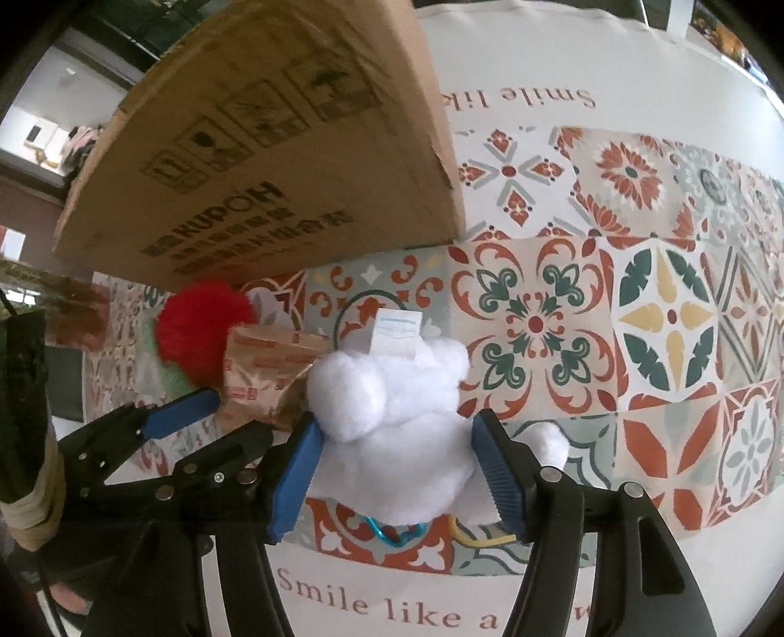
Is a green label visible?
No.
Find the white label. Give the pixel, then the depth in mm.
x=397, y=333, 115 mm
